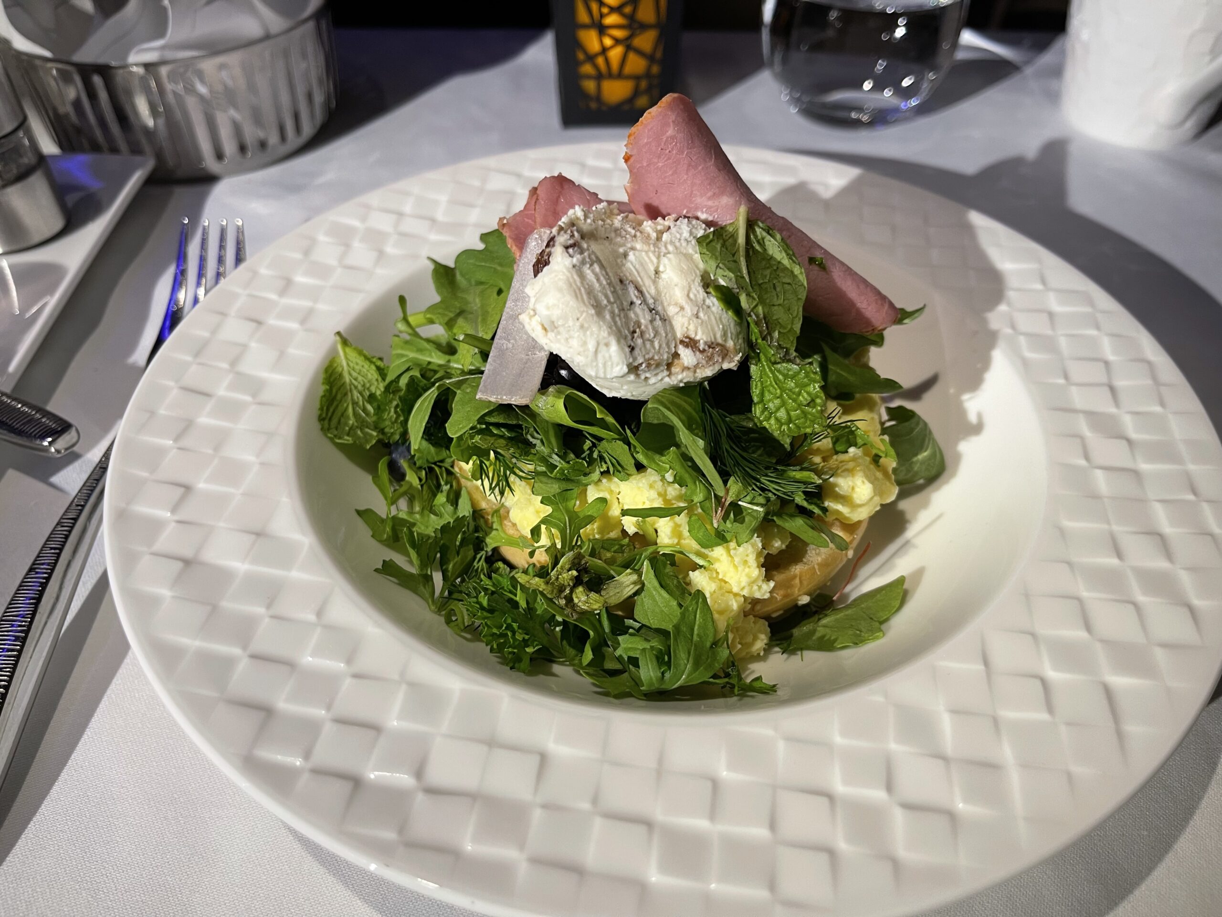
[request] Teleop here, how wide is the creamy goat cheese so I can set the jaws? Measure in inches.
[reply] roughly 1.9 inches
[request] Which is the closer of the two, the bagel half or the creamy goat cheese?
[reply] the creamy goat cheese
